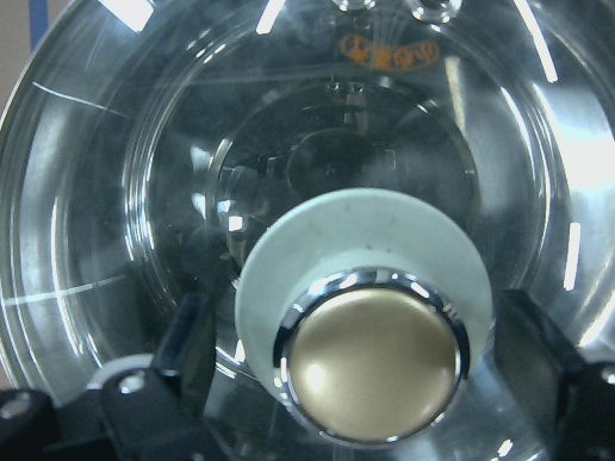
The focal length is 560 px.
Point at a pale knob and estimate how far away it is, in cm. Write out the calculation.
Position in the image: (374, 355)
Edges: (314, 422), (431, 304)
Span in the image = √((431 - 314)² + (422 - 304)²) = 166 px
Real span ≈ 3.7 cm
Distance from the camera = focal length · real span / span in the image = 560 · 3.7 / 166 = 12.5 cm
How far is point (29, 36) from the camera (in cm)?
29.6
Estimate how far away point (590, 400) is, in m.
0.10
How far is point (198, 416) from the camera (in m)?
0.13
